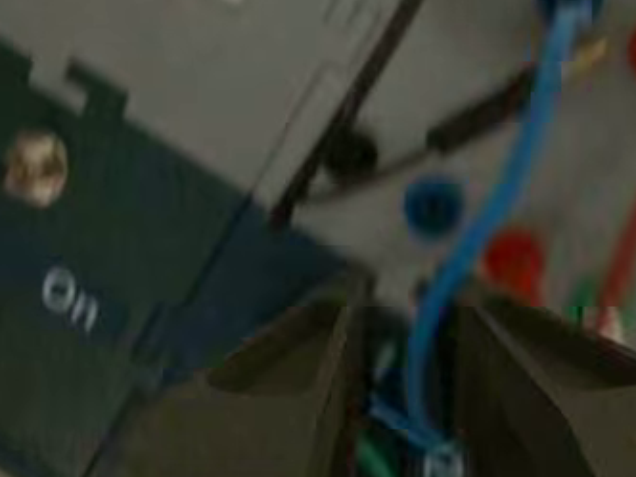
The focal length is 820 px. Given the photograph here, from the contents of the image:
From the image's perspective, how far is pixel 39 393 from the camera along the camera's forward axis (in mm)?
226

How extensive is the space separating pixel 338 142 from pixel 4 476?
0.447 feet

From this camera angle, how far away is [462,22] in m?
0.177

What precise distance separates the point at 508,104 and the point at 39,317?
0.132 m

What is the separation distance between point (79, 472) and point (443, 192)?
0.417ft

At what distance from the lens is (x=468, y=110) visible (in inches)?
7.17

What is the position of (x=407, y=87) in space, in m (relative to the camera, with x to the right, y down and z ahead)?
(0.021, -0.035, 0.184)

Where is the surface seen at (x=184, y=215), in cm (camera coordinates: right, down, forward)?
(-3.3, -0.6, 20.3)

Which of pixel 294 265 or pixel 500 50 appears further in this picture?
pixel 294 265

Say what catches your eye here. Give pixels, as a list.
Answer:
- blue wire (510,181)

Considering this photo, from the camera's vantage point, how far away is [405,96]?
185mm

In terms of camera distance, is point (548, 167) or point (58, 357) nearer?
point (548, 167)

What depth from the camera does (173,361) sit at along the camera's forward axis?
8.49 inches

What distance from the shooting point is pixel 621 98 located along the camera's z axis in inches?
6.92

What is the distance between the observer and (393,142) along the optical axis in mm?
188

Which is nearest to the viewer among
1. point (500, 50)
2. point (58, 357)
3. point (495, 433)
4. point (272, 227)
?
point (495, 433)

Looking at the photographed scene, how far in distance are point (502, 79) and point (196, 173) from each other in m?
0.076

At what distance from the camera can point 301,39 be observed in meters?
0.185
